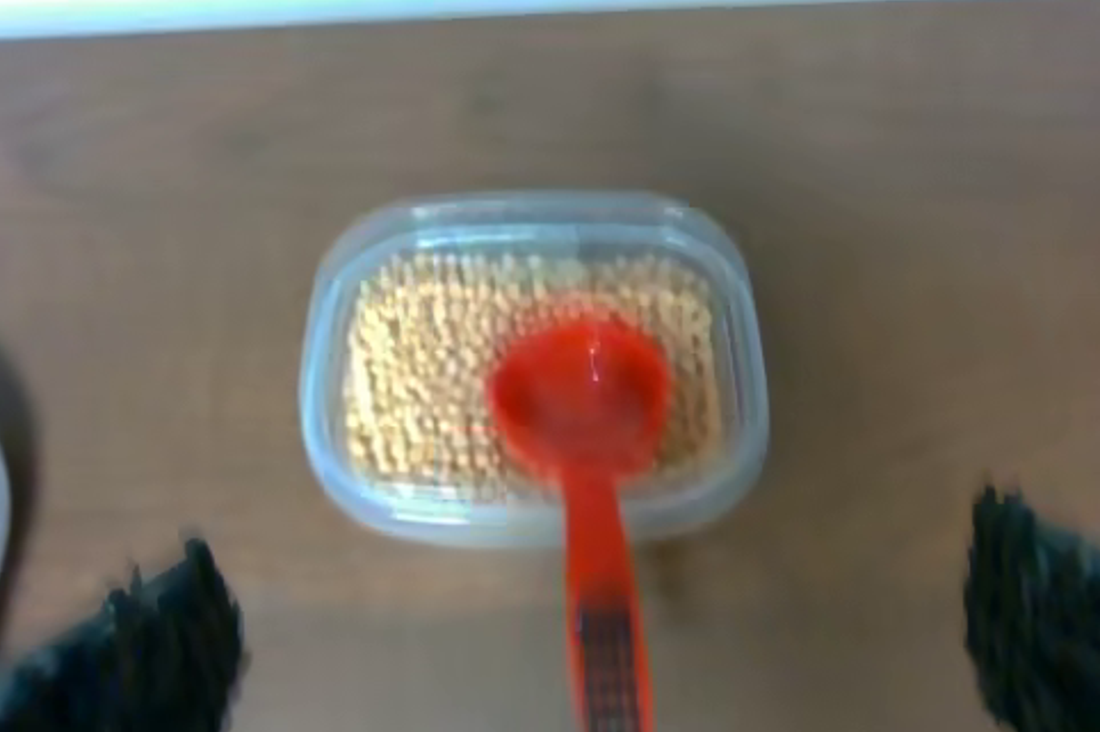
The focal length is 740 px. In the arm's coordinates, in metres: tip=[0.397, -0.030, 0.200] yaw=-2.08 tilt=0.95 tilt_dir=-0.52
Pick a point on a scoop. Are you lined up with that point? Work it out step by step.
Scoop: at (583, 375)
Where the gripper would land if lowered vertically: (560, 695)
Offset right in the image ≈ 0.006 m
Offset up in the image ≈ 0.110 m
Image right, in the arm's axes = (cos(yaw), sin(yaw)) = (cos(-2.08), sin(-2.08)) = (-0.487, -0.873)
Image up, in the arm's axes = (-sin(yaw), cos(yaw)) = (0.873, -0.487)
Move = offset right × image right + offset up × image up = 0.006 × (-0.487, -0.873) + 0.110 × (0.873, -0.487) = (0.093, -0.059) m
Goal = tip + move = (0.397, -0.030) + (0.093, -0.059) = (0.490, -0.089) m
Distance to move = √(0.093² + (-0.059)²) = 0.110 m
Lined up (within 0.02 m)? 0.110 ≥ 0.02, so no
